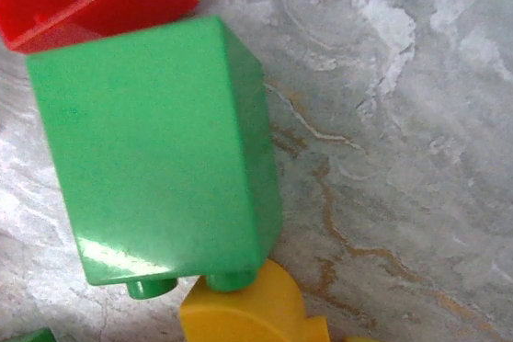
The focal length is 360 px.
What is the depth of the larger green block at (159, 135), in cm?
5.5
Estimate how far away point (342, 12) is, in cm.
7.6
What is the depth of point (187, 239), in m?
0.058
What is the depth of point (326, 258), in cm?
8.9
